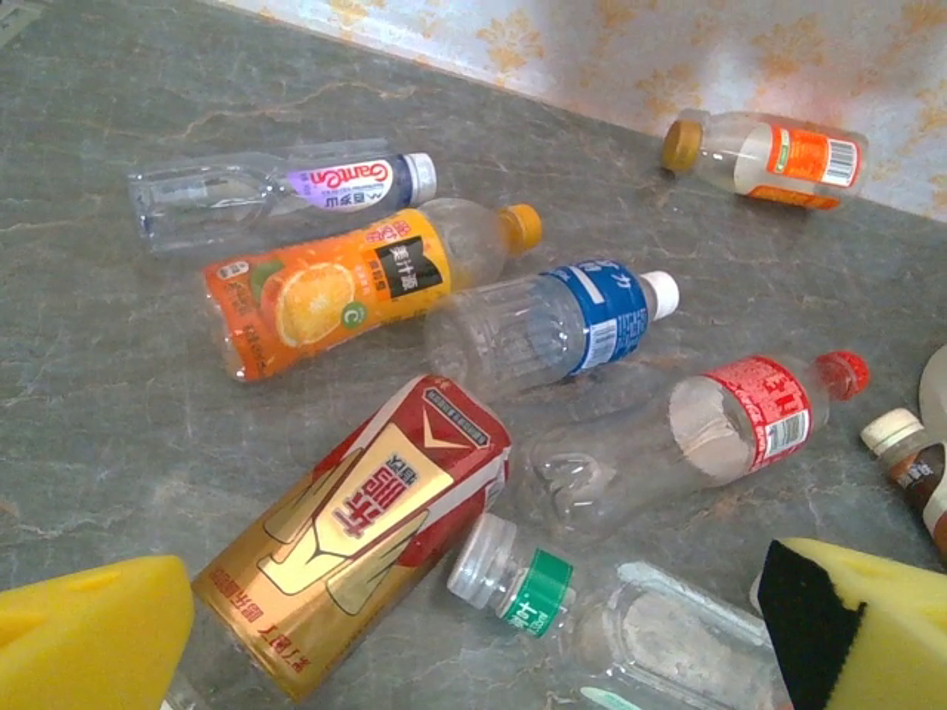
(1) In the camera's frame, with x right, y down, z forward, what is the (x, y, z) position of the purple-and-white label in metres?
Solution: -0.073, -0.102, 0.348
